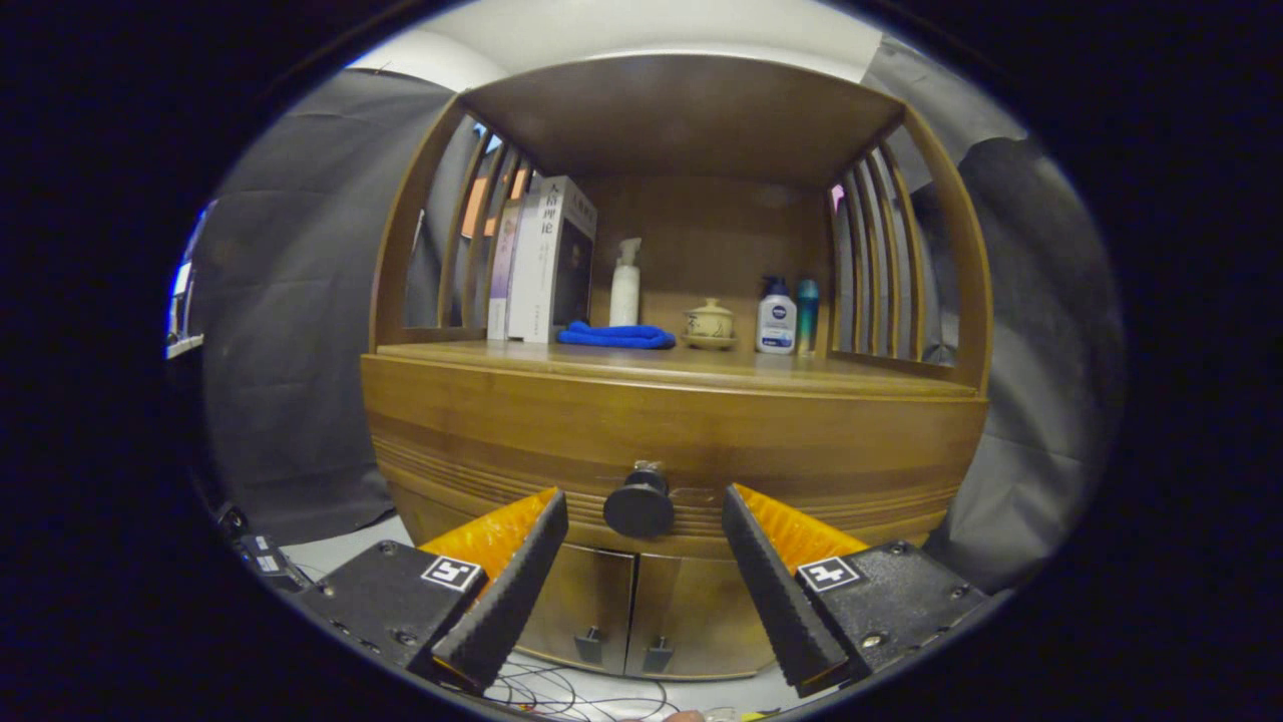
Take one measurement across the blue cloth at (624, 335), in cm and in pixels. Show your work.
Real span ≈ 14.7 cm
Opposite edges: (561, 332), (675, 339)
Span in pixels = √((675 - 561)² + (339 - 332)²) = 114 px
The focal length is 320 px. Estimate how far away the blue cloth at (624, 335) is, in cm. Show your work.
Distance from the camera = focal length · real span / span in pixels = 320 · 14.7 / 114 = 41.3 cm
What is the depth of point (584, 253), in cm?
48.9
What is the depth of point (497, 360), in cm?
19.5
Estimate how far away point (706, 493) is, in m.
0.18
